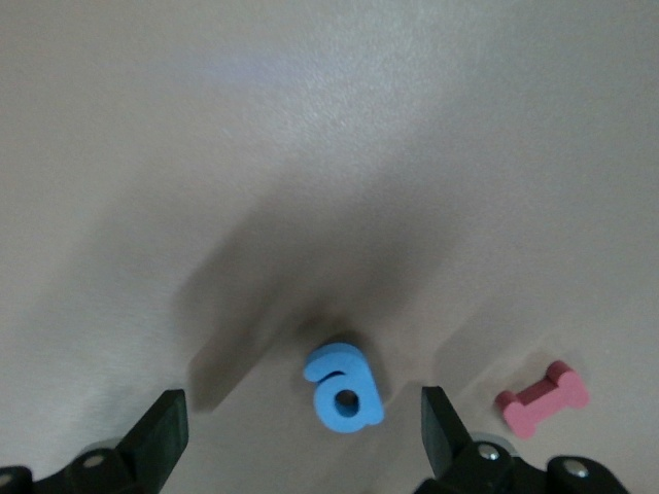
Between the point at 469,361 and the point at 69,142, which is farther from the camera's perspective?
the point at 469,361

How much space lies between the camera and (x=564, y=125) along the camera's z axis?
0.464 feet

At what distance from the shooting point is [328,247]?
0.479ft

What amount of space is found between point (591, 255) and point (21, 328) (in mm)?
216

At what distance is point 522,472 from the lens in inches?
3.99

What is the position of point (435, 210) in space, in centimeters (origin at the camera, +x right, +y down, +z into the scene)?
(3.8, -1.4, 14.5)

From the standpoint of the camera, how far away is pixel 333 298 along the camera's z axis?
0.491 ft

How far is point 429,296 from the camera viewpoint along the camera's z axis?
15.1 centimetres

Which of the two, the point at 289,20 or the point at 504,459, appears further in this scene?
the point at 289,20

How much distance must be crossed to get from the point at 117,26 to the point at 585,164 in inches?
6.66

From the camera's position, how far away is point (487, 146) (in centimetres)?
14.2

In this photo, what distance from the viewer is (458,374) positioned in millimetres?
157

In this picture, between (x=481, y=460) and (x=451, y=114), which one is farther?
(x=451, y=114)

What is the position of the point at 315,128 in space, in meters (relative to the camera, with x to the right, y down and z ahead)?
(-0.006, -0.042, 0.138)

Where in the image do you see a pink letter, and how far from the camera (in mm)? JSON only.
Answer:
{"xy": [542, 397], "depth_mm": 154}

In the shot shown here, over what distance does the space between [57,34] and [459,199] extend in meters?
0.147

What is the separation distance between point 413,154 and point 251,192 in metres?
0.059

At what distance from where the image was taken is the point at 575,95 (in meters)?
0.140
